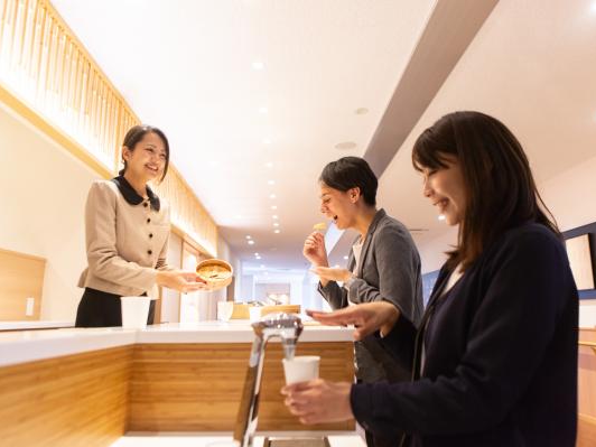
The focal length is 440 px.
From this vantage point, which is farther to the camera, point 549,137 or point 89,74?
point 549,137

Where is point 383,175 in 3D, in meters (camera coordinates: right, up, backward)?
(1.28, 0.72, -6.61)

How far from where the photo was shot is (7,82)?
8.27 feet

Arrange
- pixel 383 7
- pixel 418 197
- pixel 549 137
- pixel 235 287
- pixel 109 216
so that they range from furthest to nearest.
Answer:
1. pixel 235 287
2. pixel 418 197
3. pixel 549 137
4. pixel 383 7
5. pixel 109 216

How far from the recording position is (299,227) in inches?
452

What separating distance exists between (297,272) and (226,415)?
80.2 ft

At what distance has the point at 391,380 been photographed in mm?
1342

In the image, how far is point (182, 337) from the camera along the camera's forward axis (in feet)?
3.78

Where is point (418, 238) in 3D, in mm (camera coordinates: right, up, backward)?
(3158, -382, -11578)

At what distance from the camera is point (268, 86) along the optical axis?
4321 millimetres

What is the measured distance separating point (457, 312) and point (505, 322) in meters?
0.11

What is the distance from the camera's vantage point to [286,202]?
894cm

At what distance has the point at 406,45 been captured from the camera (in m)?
3.64

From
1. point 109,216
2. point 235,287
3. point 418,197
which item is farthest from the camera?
point 235,287

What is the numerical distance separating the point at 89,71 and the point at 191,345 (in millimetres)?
3335

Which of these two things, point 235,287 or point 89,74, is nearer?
point 89,74

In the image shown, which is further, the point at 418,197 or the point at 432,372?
the point at 418,197

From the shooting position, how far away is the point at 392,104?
4923mm

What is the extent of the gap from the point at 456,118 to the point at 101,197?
120 centimetres

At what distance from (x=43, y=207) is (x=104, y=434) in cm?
389

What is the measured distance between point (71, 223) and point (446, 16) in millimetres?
3838

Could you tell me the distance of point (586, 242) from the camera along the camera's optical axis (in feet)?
18.9

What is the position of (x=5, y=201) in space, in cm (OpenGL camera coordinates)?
(-265, 20, -400)
